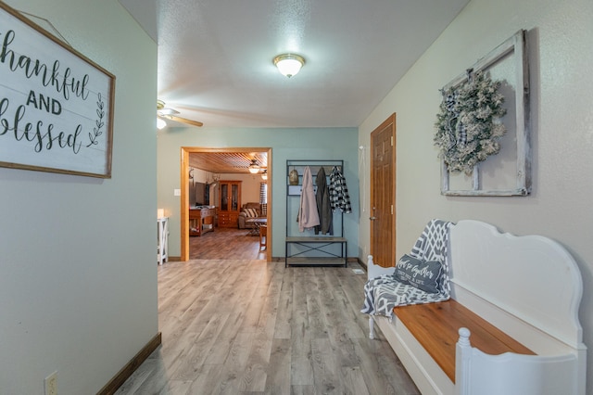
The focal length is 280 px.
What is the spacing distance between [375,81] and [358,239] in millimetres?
2725

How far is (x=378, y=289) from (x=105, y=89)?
2.15 meters

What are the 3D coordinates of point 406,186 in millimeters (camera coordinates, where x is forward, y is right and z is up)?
(2803, 1101, 107)

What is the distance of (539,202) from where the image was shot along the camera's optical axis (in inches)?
49.4

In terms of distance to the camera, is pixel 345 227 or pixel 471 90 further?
pixel 345 227

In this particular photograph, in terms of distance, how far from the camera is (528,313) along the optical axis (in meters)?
1.26

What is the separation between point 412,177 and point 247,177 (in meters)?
9.66

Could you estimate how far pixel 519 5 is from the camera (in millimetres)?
1378

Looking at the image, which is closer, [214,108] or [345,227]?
[214,108]

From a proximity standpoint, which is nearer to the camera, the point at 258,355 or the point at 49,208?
the point at 49,208

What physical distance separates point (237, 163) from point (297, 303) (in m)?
6.42

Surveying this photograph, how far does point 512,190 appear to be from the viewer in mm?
1381

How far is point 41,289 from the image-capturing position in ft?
4.02

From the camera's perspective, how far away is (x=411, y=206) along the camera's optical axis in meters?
2.67

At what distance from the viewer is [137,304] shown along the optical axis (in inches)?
75.9

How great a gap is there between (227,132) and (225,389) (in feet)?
13.3

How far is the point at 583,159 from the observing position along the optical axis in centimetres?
107

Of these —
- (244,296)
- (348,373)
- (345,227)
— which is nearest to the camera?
(348,373)

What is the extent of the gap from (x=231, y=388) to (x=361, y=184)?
142 inches

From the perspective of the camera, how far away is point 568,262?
1.07m

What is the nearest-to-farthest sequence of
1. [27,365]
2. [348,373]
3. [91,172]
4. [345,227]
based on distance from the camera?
1. [27,365]
2. [91,172]
3. [348,373]
4. [345,227]

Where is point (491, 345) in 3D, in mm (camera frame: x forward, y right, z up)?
(1317, 919, -696)

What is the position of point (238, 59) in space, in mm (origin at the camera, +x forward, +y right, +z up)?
(2535, -525, 1248)
